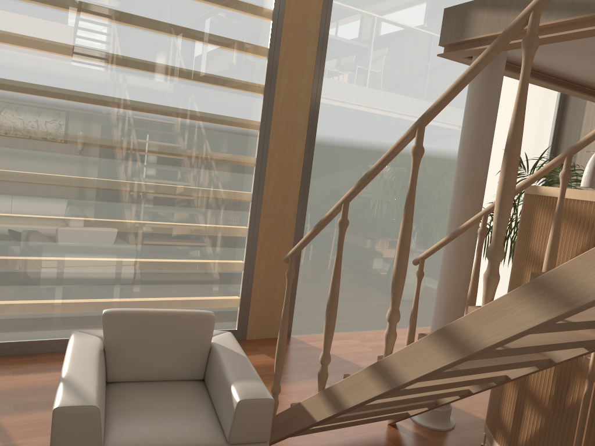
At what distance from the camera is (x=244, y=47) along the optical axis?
4.19 m

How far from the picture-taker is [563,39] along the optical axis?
2.67m

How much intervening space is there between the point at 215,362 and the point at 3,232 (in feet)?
6.43

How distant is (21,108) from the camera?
3488 millimetres

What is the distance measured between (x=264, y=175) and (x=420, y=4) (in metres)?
2.32

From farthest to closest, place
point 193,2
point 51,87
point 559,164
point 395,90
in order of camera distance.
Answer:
point 395,90, point 193,2, point 51,87, point 559,164

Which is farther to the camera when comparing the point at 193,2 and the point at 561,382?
the point at 193,2

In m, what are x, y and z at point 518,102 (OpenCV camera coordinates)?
(0.67, -0.37, 1.56)

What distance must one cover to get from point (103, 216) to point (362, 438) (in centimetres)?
240

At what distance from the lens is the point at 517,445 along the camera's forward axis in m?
2.78

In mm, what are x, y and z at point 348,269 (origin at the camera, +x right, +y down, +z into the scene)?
(500, 454, 5068)

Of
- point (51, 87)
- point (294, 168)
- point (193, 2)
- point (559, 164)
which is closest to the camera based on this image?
point (559, 164)

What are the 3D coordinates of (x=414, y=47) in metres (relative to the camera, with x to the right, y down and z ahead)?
(1.15, -1.72, 5.05)

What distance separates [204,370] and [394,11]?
3.77 meters

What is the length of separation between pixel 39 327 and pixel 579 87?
446cm

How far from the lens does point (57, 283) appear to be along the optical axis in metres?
3.77

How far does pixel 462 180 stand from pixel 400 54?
7.18ft

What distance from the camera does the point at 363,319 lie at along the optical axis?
526cm

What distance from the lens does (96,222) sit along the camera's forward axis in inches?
151

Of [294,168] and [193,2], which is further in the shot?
[294,168]

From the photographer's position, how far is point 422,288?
18.4ft

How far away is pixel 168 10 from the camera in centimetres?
386

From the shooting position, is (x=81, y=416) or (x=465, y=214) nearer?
(x=81, y=416)
